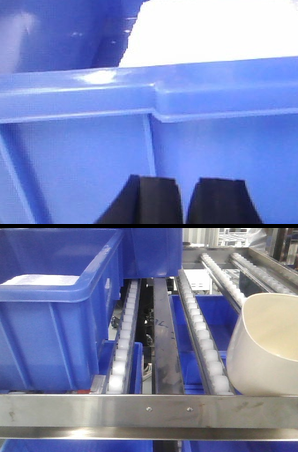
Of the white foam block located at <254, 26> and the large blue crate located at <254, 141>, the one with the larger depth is the white foam block.
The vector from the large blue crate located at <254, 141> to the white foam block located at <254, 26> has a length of 24.5 centimeters.
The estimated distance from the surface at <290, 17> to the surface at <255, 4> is 4.5 centimeters.
